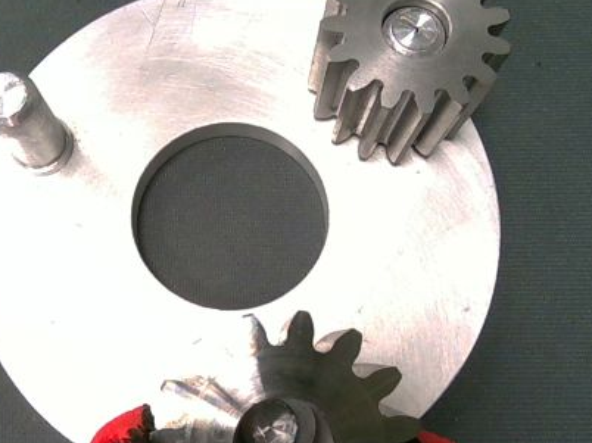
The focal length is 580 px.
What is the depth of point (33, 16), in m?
0.166
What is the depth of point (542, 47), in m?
0.162
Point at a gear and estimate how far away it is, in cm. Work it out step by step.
Position in the image: (411, 52)
Endpoints: (326, 16), (484, 95)
Size in pixels = sqrt((484 - 326)^2 + (95 - 16)^2) = 177 px
True size: about 3.9 cm
Distance from the camera = focal length * true size / size in pixels = 580 * 3.9 / 177 = 12.8 cm
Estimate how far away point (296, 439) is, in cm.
8.9
